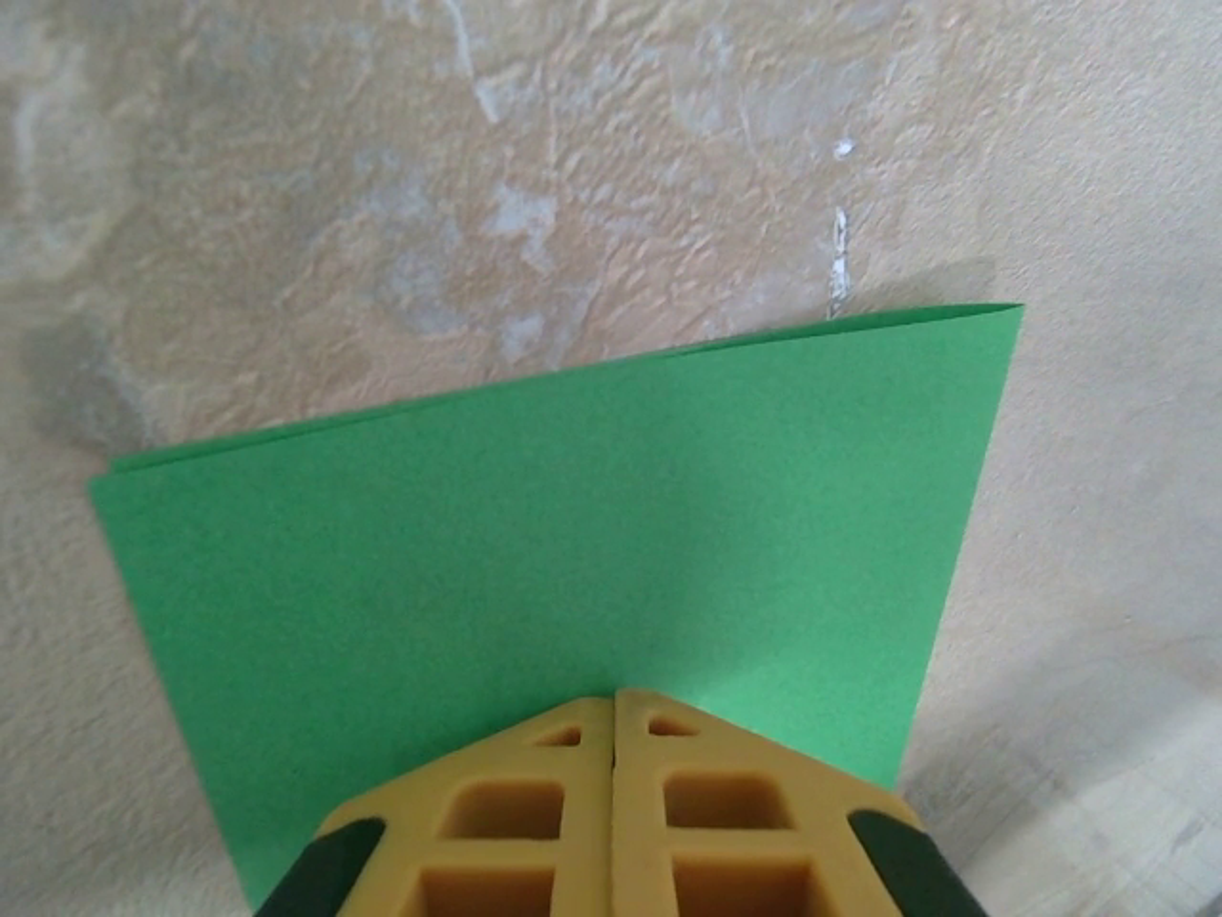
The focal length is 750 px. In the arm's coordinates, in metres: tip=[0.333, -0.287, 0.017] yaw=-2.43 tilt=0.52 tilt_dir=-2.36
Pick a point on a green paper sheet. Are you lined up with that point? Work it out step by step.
Green paper sheet: at (718, 526)
Where the gripper would land: (608, 724)
Gap right in the picture ~ 0.012 m
Gap up in the picture ~ 0.026 m
Picture right, in the arm's axes = (cos(yaw), sin(yaw)) = (cos(-2.43), sin(-2.43)) = (-0.757, -0.653)
Picture up, in the arm's axes = (-sin(yaw), cos(yaw)) = (0.653, -0.757)
Move = gap right * picture right + gap up * picture up = 0.012 * (-0.757, -0.653) + 0.026 * (0.653, -0.757) = (0.008, -0.028) m
New position = tip + move = (0.333, -0.287) + (0.008, -0.028) = (0.341, -0.315) m
Distance to move = sqrt(0.008**2 + (-0.028)**2) = 0.029 m
Lined up (within 0.02 m)? 0.029 >= 0.02, so no
